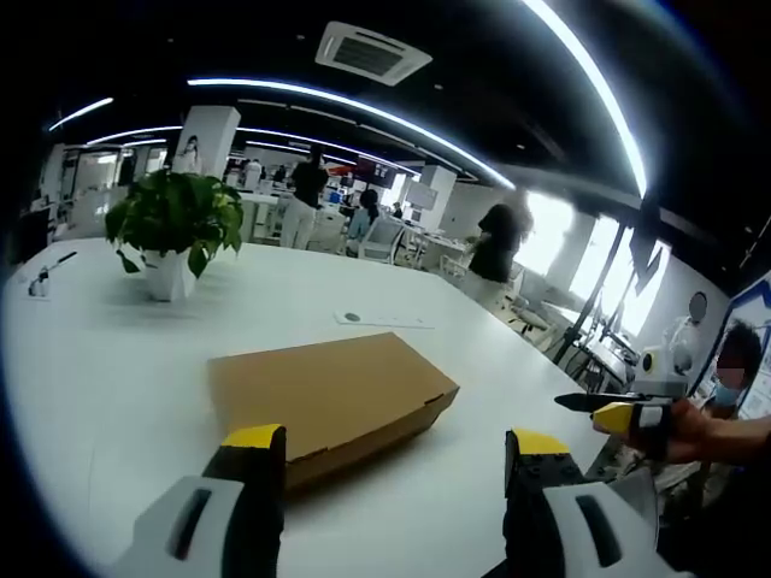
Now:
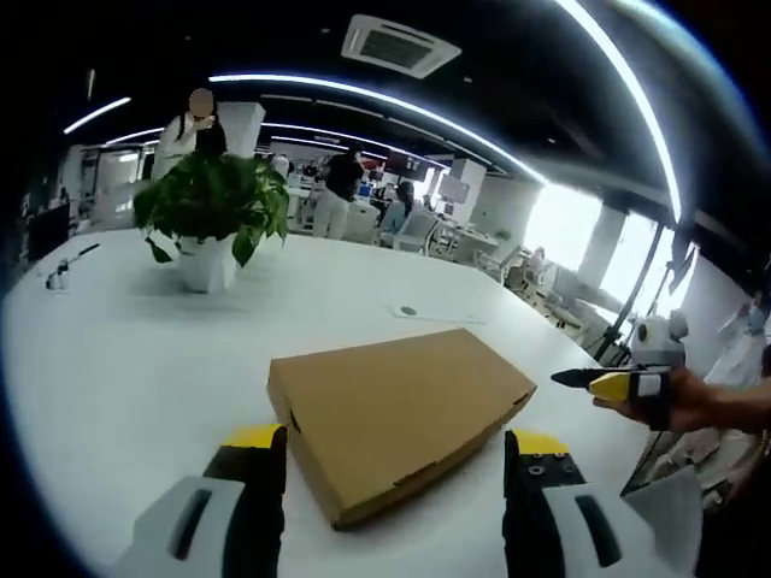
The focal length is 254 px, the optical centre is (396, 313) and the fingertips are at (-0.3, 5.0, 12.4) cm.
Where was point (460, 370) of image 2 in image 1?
[377, 370]
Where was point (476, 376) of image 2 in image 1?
[392, 376]
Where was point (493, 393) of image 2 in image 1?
[409, 392]
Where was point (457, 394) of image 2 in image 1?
[367, 392]
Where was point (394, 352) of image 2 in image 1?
[315, 353]
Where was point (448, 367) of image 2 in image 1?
[365, 368]
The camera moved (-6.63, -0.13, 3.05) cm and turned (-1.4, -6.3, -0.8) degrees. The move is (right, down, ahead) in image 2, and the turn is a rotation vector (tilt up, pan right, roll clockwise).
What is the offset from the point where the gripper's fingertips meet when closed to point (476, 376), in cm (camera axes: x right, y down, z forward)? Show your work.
In image 1: (392, 376)
Lens distortion: too large to triangulate
Depth by eye ≈ 28.9 cm
Right of the camera ≈ 9.6 cm
Down from the camera ≈ 7.5 cm
Offset = (right, down, depth) − fingertips = (9.6, 7.5, 28.9) − (-0.3, 5.0, 12.4) = (9.9, 2.5, 16.5) cm
Between the fingers? no
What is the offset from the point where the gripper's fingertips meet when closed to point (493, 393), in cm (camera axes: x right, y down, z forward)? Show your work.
In image 1: (409, 392)
Lens distortion: too large to triangulate
Depth by eye ≈ 26.7 cm
Right of the camera ≈ 11.1 cm
Down from the camera ≈ 9.1 cm
Offset = (right, down, depth) − fingertips = (11.1, 9.1, 26.7) − (-0.3, 5.0, 12.4) = (11.4, 4.1, 14.3) cm
Between the fingers? no
